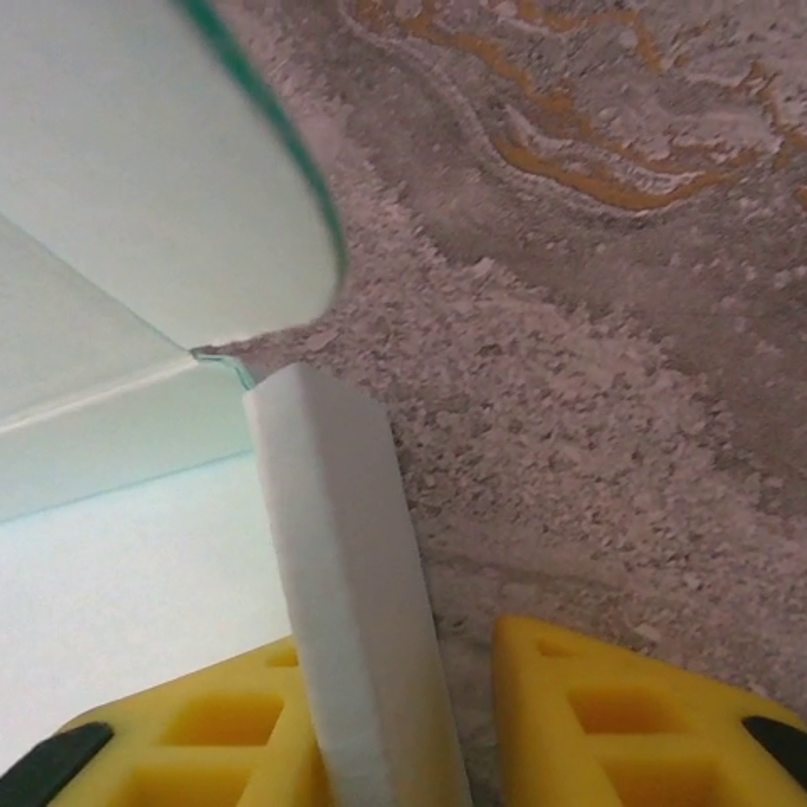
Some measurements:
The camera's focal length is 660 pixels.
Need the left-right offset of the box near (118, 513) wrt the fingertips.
0.05 meters to the left

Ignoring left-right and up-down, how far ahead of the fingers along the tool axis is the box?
0.03 meters

